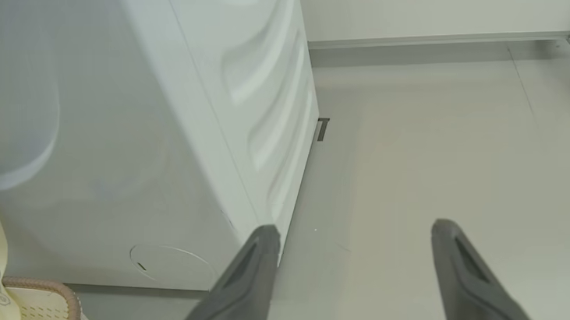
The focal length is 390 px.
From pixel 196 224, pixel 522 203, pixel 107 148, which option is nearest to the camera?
pixel 107 148

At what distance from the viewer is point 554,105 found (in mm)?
711

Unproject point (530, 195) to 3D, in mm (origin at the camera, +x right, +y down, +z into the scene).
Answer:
(393, 55, 565)

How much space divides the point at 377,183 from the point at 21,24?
0.505 metres

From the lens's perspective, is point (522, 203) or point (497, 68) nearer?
point (522, 203)

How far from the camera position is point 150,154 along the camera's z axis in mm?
364

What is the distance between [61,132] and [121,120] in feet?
0.215

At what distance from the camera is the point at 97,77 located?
1.037 ft

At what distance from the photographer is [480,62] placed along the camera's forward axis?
0.878 meters

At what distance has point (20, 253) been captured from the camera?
55.6cm

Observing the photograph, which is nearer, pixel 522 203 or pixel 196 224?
pixel 196 224

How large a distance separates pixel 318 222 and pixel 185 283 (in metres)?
0.213

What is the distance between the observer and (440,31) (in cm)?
84.9

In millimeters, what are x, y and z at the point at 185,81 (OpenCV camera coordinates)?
(-76, -62, 332)

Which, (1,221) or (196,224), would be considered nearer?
(196,224)

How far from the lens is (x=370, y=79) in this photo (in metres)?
0.917

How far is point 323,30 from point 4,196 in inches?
26.77

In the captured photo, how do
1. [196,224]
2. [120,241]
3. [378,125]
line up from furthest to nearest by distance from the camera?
[378,125]
[120,241]
[196,224]

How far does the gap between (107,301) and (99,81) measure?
404 mm

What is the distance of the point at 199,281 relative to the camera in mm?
524

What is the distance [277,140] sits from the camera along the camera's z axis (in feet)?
1.771

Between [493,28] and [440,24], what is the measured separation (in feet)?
0.390

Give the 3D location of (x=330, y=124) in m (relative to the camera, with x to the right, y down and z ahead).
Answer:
(0.096, -0.072, 0.812)
